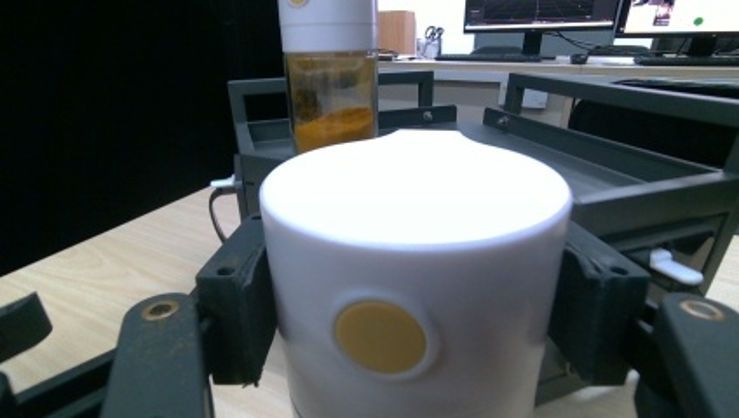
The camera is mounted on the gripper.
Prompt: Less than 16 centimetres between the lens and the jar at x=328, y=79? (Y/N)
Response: N

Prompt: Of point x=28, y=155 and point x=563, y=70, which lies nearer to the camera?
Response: point x=28, y=155

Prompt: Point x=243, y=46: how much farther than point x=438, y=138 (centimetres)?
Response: 137.7 centimetres

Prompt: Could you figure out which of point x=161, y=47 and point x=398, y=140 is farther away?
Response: point x=161, y=47

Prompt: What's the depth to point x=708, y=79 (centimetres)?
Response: 119.4 centimetres

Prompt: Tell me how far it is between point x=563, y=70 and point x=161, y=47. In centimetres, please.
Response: 140.8 centimetres

